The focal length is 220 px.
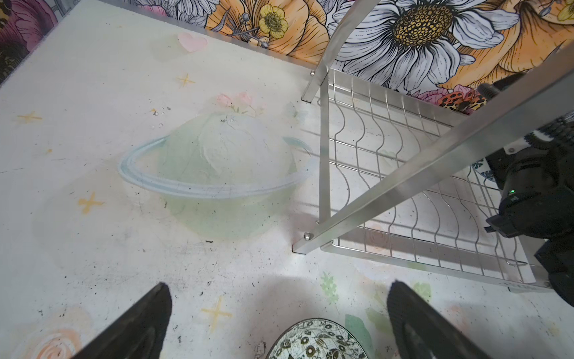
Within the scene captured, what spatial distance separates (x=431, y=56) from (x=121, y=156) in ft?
2.003

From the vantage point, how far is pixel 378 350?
28.8cm

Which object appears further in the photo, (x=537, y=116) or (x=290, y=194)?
(x=290, y=194)

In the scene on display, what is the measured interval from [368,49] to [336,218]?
420 mm

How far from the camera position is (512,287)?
392 mm

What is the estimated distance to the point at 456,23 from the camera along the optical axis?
42.9 cm

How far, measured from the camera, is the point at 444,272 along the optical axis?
35.8cm

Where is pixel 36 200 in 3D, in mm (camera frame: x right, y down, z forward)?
(-274, 21, 239)

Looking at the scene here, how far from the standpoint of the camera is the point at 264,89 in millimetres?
412

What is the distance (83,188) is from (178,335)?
0.191m

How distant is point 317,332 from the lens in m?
0.245

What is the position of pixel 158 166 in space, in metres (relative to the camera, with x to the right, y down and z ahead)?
(-0.172, -0.016, 0.294)

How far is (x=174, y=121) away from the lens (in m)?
0.328

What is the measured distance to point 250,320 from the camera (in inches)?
10.16

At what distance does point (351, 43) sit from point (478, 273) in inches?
18.08

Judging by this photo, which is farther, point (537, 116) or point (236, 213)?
point (236, 213)

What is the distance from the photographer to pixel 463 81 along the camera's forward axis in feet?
1.761

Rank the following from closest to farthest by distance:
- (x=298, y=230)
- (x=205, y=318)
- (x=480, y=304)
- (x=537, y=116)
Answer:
1. (x=537, y=116)
2. (x=205, y=318)
3. (x=298, y=230)
4. (x=480, y=304)

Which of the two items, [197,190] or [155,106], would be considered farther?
[155,106]

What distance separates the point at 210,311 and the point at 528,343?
471mm

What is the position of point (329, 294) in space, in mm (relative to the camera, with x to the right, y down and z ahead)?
(54, 138, 297)

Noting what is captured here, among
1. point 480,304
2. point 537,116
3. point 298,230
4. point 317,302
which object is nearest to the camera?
point 537,116

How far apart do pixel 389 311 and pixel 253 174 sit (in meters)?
0.256
